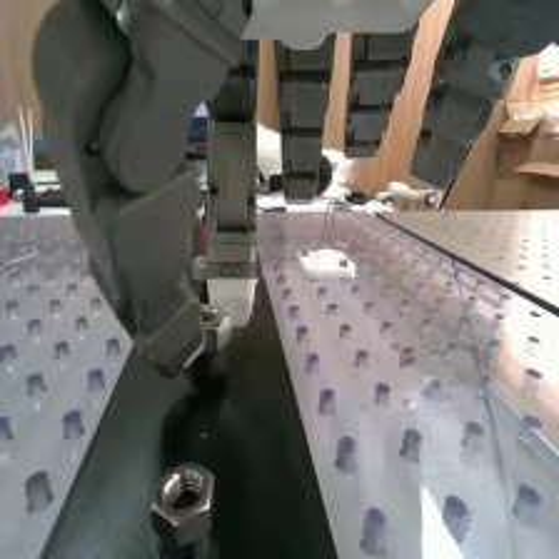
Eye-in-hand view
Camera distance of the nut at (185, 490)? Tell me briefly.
The estimated depth of the nut at (185, 490) from the camera is 7.8 centimetres.
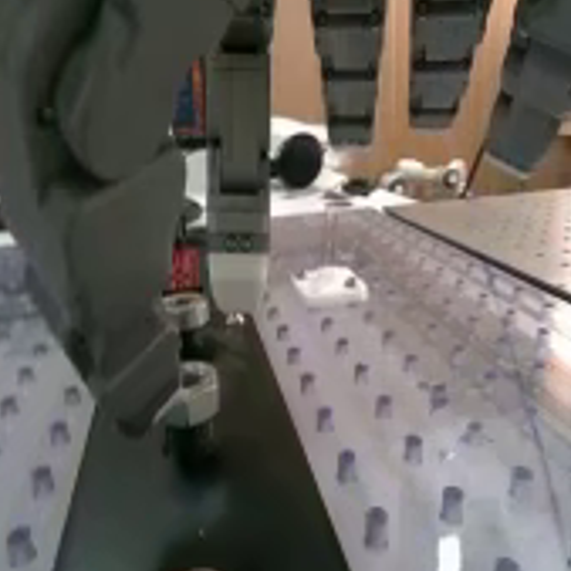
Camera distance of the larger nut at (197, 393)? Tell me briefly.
The estimated depth of the larger nut at (197, 393) from the camera is 14.2 centimetres.
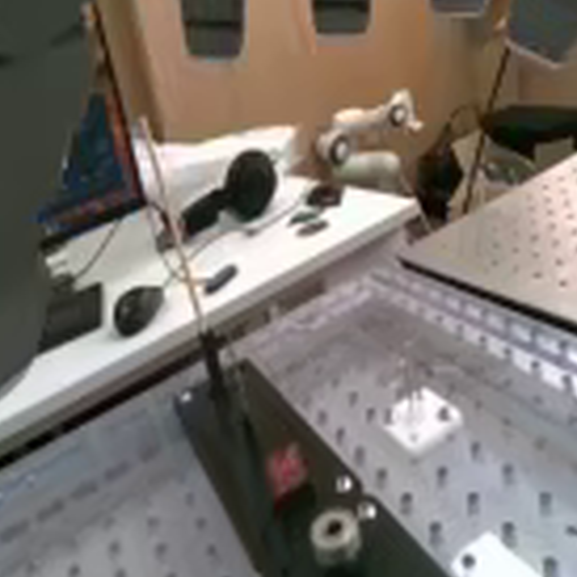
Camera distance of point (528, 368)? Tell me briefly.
The estimated depth of point (528, 368) from the camera is 38.0 centimetres.
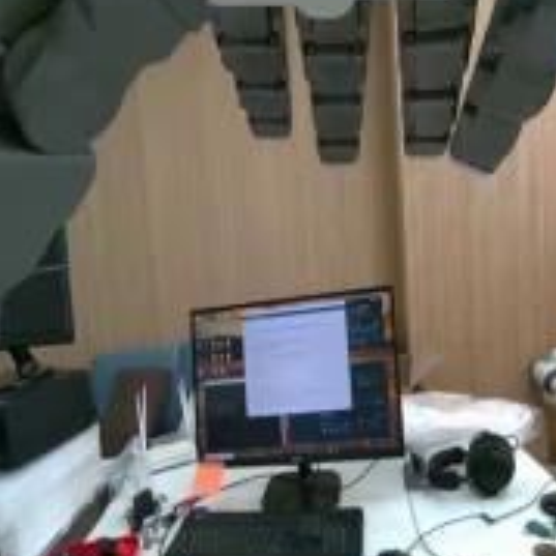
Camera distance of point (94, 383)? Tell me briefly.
The estimated depth of point (94, 383) from the camera is 265.6 centimetres.
